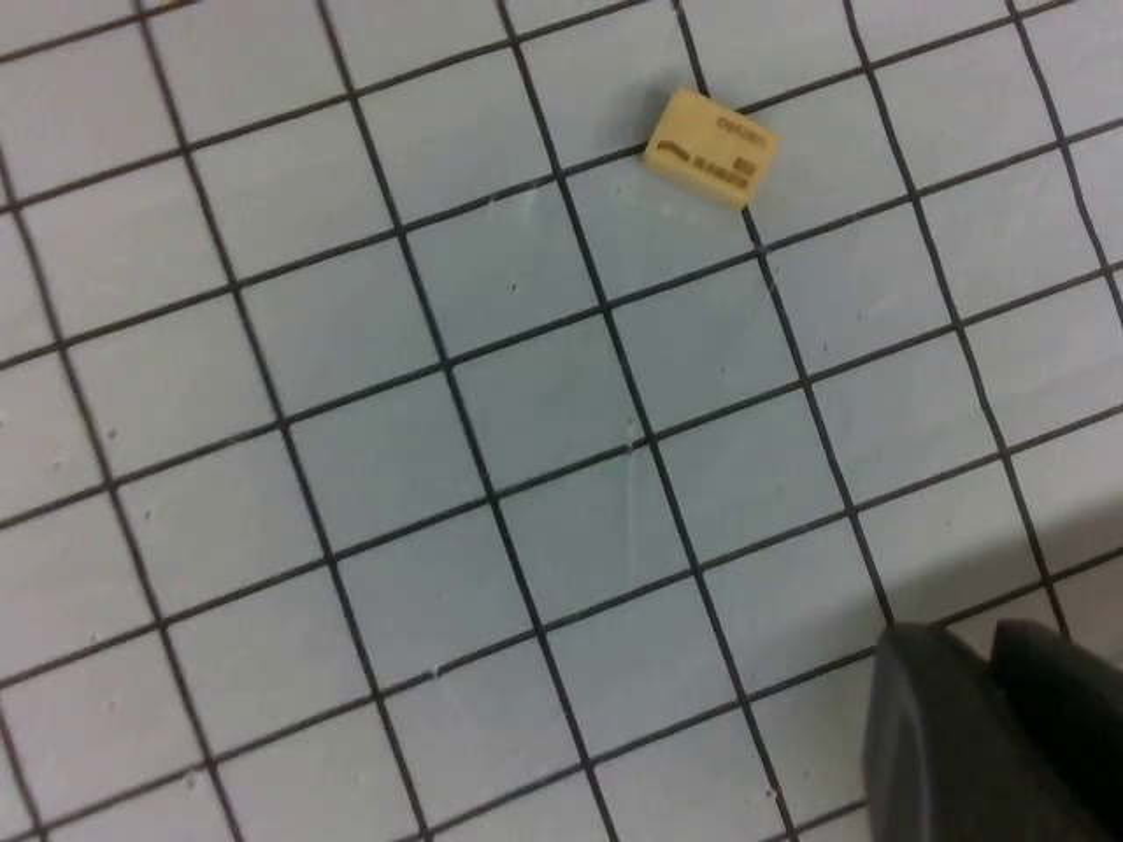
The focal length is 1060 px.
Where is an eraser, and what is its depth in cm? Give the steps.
Position in the image: (708, 148)
Edge pixels: (658, 123), (764, 176)
Size in pixels = √((764 − 658)² + (176 − 123)²) = 119 px
Physical size ≈ 3.5 cm
Depth = focal length × physical size ÷ size in pixels = 1060 × 3.5 ÷ 119 = 31.2 cm
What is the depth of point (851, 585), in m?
0.324
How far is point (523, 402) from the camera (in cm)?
31.9
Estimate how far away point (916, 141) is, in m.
0.330
